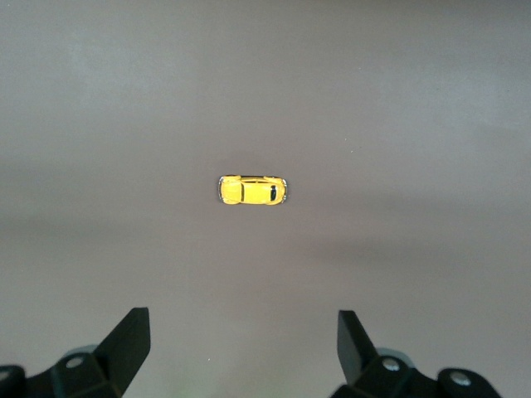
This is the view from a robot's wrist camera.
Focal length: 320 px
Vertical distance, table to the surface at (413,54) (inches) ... 0
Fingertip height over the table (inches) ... 16
